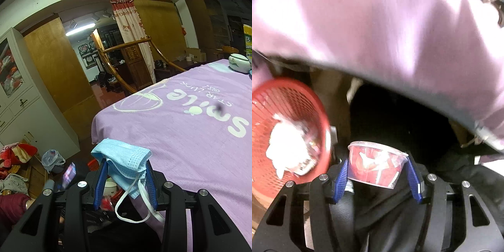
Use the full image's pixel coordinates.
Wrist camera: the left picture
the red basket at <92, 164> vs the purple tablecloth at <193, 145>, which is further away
The red basket.
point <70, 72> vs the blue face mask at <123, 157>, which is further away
Point <70, 72>.
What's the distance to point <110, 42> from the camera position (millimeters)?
3174 millimeters.
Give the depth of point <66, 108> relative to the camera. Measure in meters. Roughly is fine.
1.49 meters.
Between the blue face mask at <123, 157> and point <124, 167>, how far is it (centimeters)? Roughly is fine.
1 centimeter.
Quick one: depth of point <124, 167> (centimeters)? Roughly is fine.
10 centimeters.
